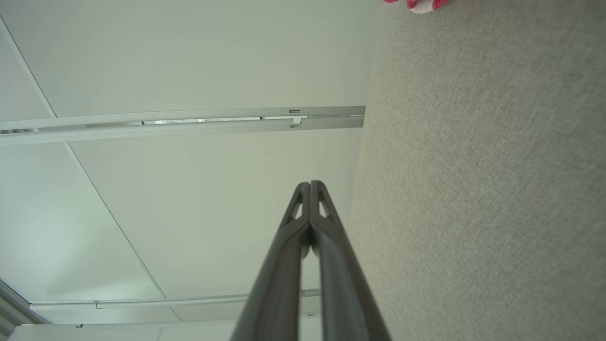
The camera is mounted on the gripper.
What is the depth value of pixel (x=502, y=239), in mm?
I'd say 146 millimeters.
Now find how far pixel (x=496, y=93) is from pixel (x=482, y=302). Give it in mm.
My estimate is 144 millimeters.
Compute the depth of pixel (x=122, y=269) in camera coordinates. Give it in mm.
Depth: 982 millimeters.
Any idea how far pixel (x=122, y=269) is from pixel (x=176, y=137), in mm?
Around 700 millimeters, point to point.
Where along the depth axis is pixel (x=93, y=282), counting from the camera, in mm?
Estimated at 1005 millimeters.
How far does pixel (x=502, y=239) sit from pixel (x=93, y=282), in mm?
Around 1445 millimeters, point to point.
